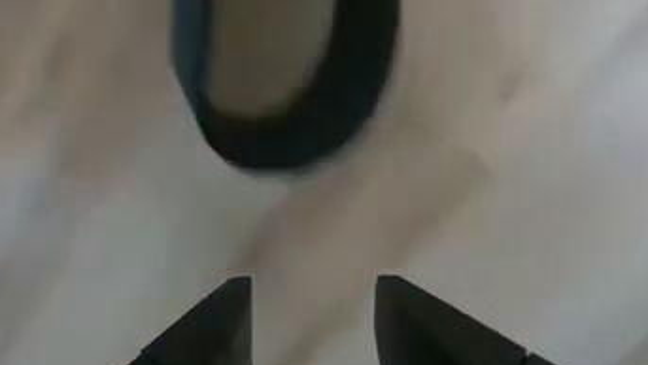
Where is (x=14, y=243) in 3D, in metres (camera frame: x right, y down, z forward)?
(-0.053, 0.010, 0.100)

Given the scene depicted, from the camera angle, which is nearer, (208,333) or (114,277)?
(208,333)

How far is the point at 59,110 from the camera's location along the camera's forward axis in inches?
3.54

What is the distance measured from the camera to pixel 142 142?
0.317 feet

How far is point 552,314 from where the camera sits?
15.1cm

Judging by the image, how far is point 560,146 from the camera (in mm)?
122

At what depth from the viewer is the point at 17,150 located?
9.1 cm

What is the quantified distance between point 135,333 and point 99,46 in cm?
5.9

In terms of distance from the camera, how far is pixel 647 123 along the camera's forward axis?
125 mm

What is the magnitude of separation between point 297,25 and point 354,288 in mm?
57

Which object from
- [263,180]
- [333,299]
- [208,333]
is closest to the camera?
[208,333]

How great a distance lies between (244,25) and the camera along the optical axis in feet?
0.306

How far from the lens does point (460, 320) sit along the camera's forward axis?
89mm

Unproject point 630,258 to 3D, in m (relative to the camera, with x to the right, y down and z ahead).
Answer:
(0.069, 0.017, 0.147)

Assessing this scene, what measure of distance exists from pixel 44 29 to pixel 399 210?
0.231 ft

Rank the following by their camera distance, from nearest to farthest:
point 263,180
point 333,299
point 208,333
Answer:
point 208,333 → point 263,180 → point 333,299

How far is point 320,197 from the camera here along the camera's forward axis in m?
0.113

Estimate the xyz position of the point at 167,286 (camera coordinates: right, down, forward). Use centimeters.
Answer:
(-3.0, 2.0, 11.4)

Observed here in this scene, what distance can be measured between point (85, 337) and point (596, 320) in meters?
0.120

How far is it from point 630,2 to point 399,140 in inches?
1.75

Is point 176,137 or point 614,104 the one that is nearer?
point 176,137

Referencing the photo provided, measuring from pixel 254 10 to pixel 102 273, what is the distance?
54 mm

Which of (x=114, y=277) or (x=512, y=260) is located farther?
(x=512, y=260)
